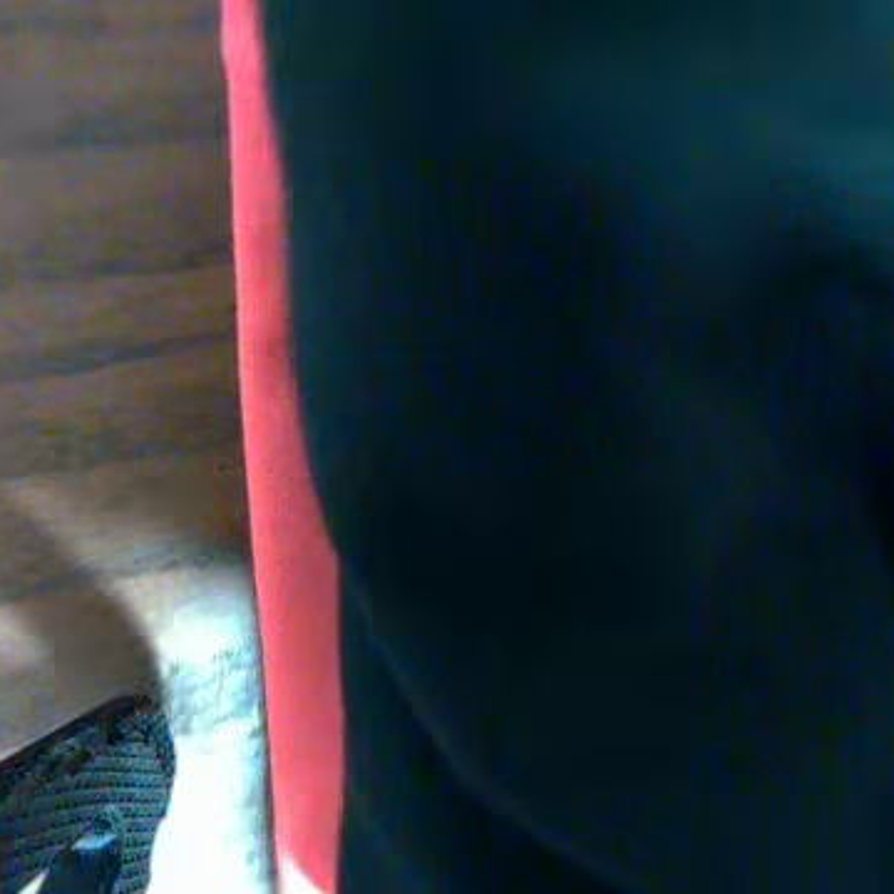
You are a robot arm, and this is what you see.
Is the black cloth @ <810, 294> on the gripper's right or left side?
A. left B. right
B
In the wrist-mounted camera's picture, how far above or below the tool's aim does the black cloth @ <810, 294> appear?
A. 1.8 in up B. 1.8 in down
A
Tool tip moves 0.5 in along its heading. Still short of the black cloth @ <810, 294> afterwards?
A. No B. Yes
B
